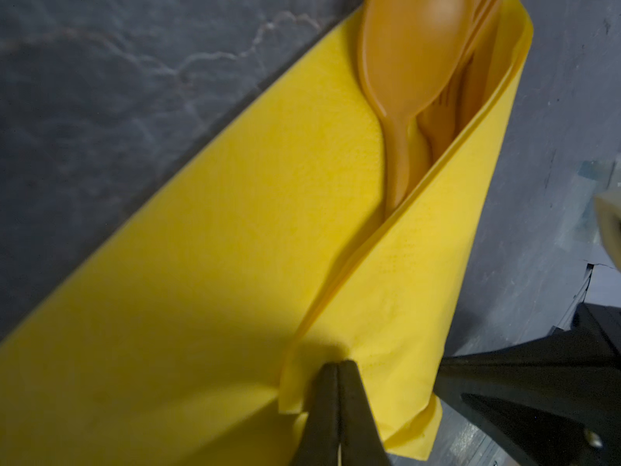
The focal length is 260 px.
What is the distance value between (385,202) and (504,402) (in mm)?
132

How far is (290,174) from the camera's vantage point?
69 millimetres

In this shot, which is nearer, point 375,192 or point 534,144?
point 375,192

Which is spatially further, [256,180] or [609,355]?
[609,355]

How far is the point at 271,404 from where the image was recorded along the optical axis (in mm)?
83

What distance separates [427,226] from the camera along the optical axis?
0.094 m

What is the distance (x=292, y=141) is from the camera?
0.219 feet

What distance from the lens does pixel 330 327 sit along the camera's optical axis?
0.279 ft

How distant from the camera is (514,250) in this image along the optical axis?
18.6cm

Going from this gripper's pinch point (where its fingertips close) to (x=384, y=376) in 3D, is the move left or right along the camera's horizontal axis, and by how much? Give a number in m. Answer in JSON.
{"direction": "right", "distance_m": 0.023}

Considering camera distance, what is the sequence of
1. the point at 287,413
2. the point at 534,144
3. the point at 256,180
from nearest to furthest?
the point at 256,180 → the point at 287,413 → the point at 534,144

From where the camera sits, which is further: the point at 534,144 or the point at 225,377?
the point at 534,144

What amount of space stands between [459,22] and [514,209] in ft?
0.468

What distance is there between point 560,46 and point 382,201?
18.7 cm

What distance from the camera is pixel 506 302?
0.203 m

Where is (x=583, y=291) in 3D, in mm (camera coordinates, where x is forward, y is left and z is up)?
(472, -542, -109)

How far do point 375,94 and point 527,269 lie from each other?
0.771ft

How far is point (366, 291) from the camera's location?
88 mm

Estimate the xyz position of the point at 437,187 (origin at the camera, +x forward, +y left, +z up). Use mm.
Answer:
(90, -46, 15)

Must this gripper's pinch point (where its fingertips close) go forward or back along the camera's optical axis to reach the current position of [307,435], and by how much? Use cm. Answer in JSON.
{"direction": "back", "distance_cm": 2.7}

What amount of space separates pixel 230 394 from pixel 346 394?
3.2cm

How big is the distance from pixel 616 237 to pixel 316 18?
0.129m

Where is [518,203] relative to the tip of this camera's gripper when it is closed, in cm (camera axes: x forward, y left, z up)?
(7.6, -13.8, 6.9)

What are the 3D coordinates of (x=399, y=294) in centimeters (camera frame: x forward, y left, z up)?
(9.6, -3.4, -2.2)

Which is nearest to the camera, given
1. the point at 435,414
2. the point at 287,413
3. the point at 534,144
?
the point at 287,413

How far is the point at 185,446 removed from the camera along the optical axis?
7.2cm

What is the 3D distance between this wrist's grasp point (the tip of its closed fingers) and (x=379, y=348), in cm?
2.1
